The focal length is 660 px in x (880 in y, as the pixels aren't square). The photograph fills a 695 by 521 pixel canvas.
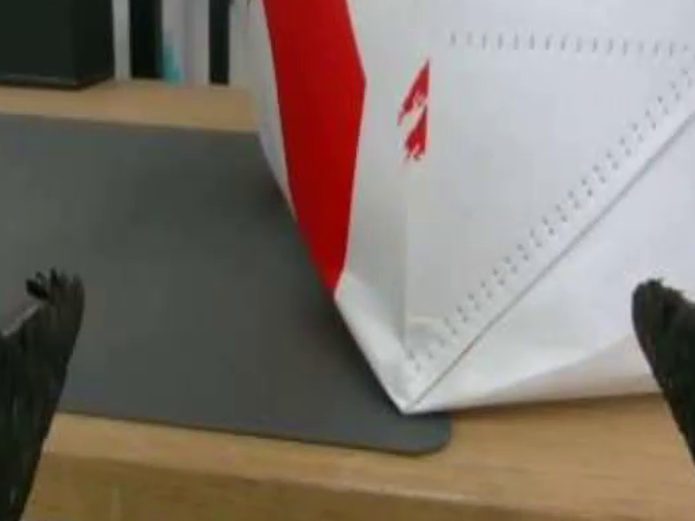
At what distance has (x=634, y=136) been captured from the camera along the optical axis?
0.685 feet

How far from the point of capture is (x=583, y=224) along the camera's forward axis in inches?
8.33

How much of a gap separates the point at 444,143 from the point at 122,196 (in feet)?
0.916

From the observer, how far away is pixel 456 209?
0.208 meters

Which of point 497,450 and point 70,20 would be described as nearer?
point 497,450

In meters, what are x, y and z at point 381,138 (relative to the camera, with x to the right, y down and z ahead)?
(0.010, -0.029, 0.211)

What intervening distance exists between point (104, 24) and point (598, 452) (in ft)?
2.501

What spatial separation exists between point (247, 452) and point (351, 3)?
0.110 meters

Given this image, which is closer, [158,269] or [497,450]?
[497,450]

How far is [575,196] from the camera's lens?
0.210 metres

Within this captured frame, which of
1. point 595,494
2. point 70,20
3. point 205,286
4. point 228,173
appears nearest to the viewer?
point 595,494

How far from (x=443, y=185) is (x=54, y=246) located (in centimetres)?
23.4

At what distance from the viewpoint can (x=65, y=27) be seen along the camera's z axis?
2.346ft

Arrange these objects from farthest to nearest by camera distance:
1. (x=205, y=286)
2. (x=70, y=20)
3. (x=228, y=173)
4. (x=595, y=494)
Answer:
(x=70, y=20)
(x=228, y=173)
(x=205, y=286)
(x=595, y=494)

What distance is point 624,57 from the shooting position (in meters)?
0.205

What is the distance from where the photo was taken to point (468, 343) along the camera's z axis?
215 mm

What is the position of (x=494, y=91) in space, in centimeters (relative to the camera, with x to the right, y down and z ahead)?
(4.4, -3.8, 20.3)

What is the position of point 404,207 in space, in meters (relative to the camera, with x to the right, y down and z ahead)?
(0.017, -0.012, 0.209)

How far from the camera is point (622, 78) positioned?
0.206m

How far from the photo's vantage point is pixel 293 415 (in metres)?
0.216

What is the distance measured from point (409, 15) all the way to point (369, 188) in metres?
0.042

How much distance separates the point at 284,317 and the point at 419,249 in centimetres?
8.6
